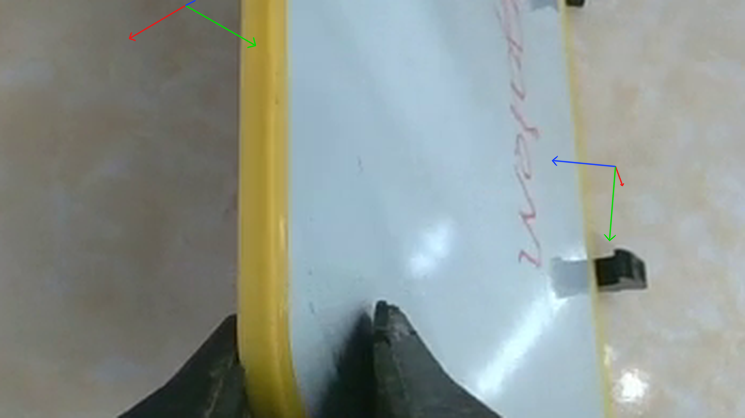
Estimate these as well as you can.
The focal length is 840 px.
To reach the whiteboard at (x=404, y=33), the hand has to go right.
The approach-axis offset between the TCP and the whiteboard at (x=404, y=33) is 8 cm.
